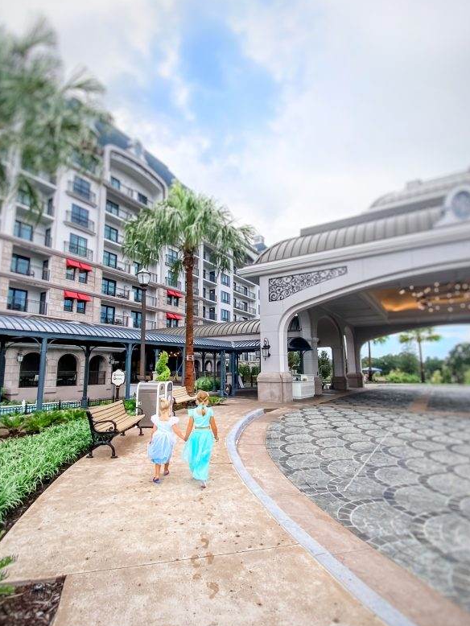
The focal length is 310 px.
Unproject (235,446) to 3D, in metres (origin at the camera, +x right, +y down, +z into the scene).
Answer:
(0.00, 2.83, 6.37)

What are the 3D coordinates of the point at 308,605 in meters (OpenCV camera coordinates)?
(0.55, 2.22, 2.25)

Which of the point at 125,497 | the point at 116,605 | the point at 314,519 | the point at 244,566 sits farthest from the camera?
the point at 125,497

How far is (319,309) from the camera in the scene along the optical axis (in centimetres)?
633

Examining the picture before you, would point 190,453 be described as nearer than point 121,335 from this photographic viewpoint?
Yes

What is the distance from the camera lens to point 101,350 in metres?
19.6

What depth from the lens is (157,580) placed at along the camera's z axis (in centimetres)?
254

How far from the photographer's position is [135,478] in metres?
4.88

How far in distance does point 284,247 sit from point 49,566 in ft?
22.1

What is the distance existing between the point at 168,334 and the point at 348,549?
16.5 m

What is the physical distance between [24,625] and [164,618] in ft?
3.35

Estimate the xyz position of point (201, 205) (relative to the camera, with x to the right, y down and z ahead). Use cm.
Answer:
(-127, -394, 1162)

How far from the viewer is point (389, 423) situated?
7.25 ft

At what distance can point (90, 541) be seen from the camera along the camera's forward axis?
3125 mm

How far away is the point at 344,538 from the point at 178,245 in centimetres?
1056

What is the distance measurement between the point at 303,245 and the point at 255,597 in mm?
4486

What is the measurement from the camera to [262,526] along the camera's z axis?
134 inches

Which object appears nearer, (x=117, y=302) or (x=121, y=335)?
(x=121, y=335)

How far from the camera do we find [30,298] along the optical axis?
281cm

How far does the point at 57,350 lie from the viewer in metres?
13.7

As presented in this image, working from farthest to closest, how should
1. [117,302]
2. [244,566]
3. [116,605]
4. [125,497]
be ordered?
[117,302] → [125,497] → [244,566] → [116,605]

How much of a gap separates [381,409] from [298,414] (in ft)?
4.43

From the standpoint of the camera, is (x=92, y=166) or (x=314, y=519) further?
(x=314, y=519)
